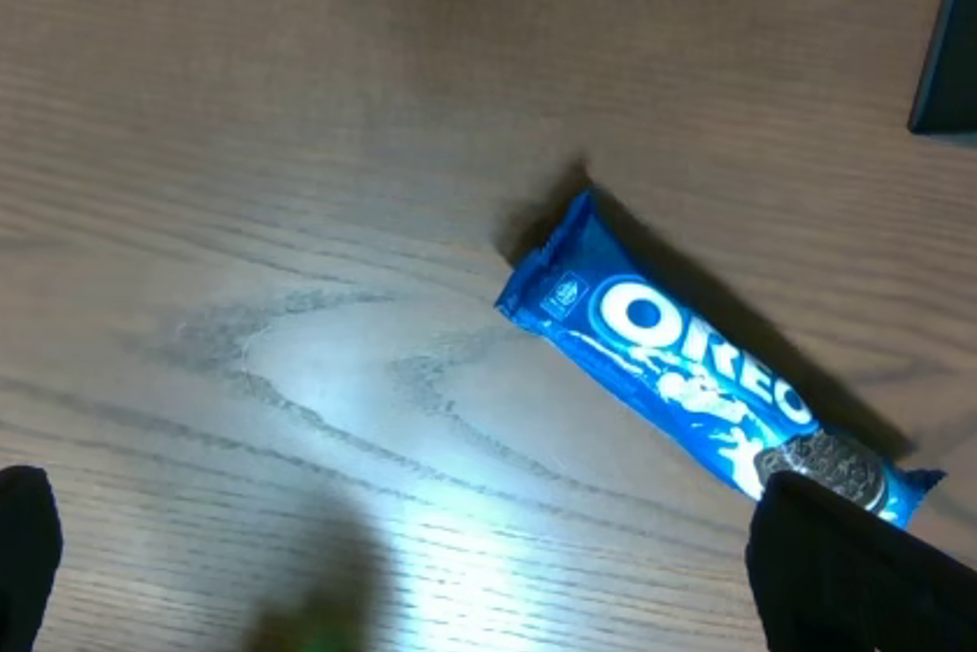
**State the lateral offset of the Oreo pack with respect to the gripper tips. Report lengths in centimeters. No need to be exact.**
7 cm to the right, approximately.

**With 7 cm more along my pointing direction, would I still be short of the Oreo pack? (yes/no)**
yes

